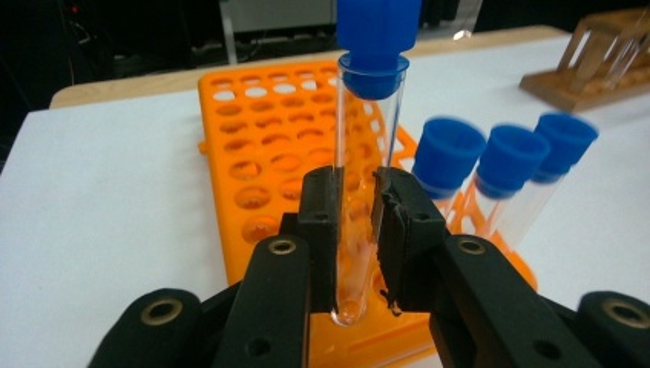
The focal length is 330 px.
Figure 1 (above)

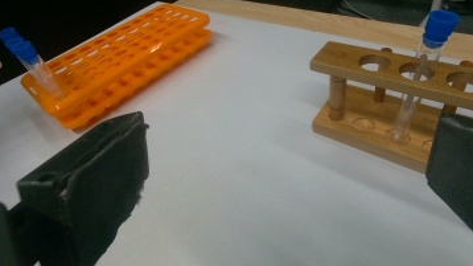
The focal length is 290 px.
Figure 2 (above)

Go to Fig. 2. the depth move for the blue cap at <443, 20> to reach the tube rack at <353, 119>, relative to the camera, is farther
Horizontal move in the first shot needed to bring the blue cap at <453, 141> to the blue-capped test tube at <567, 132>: right.
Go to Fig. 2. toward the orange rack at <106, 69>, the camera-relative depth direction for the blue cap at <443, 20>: farther
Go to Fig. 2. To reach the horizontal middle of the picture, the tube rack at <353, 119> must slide left.
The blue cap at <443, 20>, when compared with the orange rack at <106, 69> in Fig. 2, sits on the right.
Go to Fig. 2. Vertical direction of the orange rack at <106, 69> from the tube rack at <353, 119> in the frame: up
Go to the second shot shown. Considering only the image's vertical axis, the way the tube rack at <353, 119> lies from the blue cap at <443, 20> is down.
